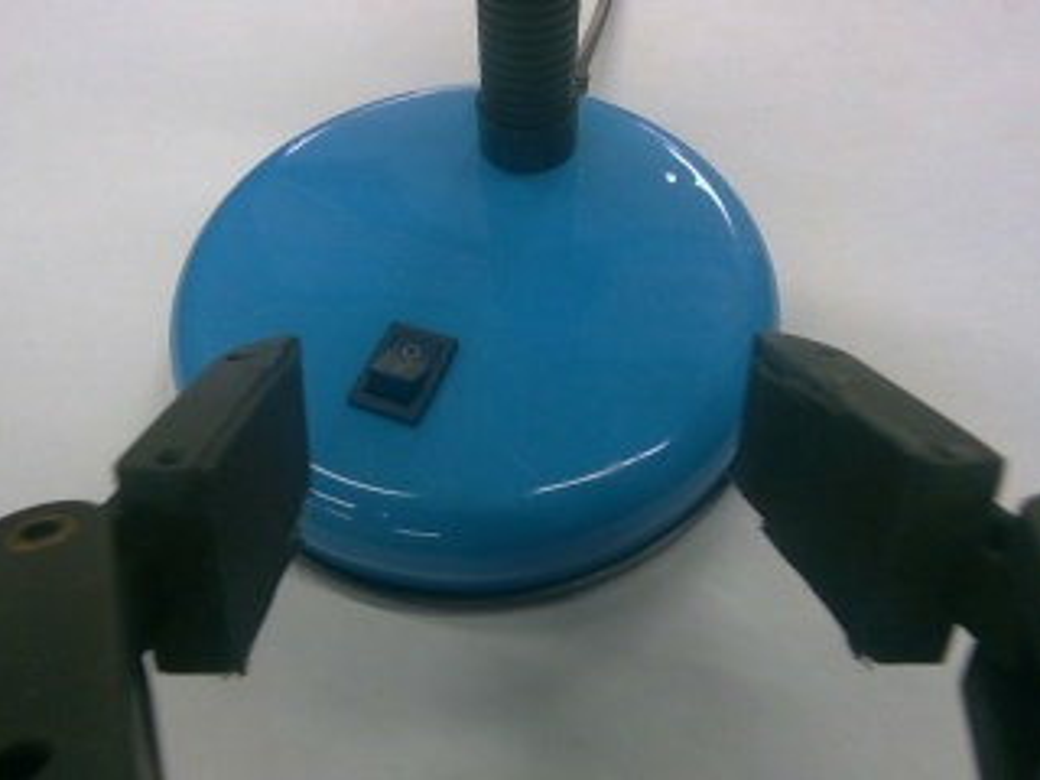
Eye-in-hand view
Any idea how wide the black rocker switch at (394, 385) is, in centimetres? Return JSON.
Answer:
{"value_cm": 1.4}
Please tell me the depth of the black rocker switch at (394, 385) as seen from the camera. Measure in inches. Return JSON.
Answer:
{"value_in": 5.5}
